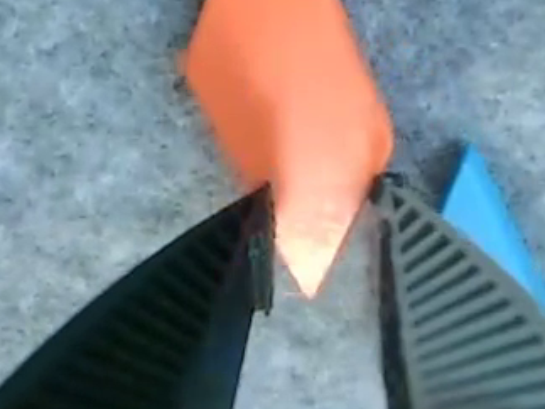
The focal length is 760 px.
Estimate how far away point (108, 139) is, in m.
0.129
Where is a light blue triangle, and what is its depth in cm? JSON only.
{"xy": [490, 223], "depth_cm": 12.0}
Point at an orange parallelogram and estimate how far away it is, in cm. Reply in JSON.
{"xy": [282, 87], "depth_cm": 11.4}
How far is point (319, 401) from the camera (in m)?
0.152
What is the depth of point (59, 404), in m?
0.082
